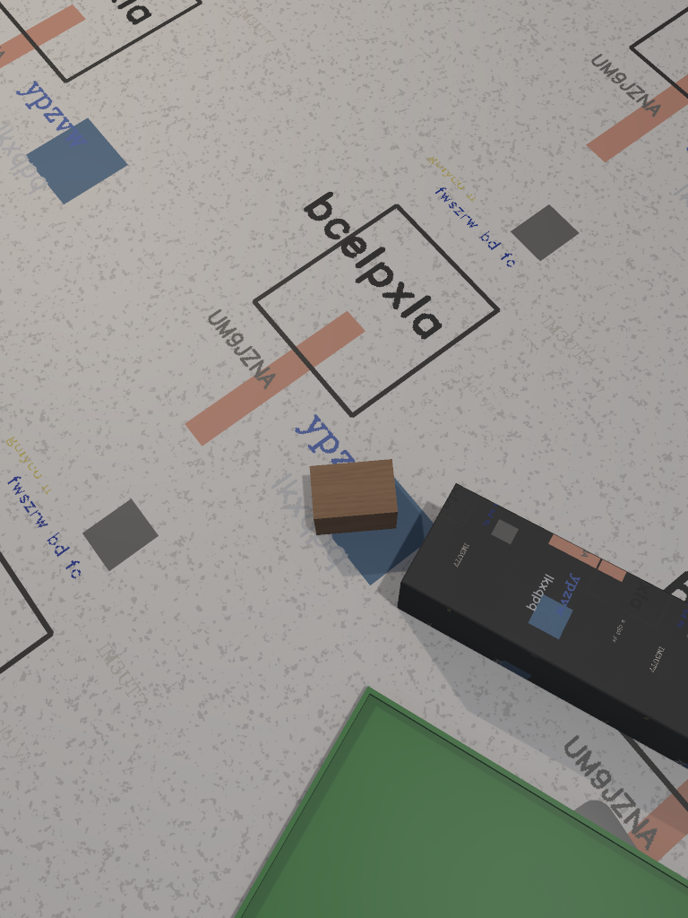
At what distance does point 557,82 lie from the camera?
704 mm

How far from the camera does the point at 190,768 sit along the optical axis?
1.750ft

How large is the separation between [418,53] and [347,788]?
53.8 cm

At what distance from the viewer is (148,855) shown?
0.517m

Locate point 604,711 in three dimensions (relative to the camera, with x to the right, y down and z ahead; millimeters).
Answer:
(143, 139, 512)

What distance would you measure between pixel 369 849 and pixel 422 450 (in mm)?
240

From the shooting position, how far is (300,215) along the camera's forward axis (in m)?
0.667

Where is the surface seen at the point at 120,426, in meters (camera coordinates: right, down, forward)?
(-0.147, -0.022, 0.611)

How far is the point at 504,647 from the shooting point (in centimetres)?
50.5

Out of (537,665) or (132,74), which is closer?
(537,665)

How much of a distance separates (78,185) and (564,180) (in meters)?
0.355

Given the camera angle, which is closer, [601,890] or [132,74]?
[601,890]

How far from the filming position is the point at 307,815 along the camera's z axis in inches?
20.47

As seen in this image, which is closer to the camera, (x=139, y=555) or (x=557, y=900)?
(x=557, y=900)

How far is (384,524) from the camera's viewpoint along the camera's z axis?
57.3 centimetres

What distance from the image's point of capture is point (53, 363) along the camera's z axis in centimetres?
62.9

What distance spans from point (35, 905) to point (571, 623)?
33.1 centimetres
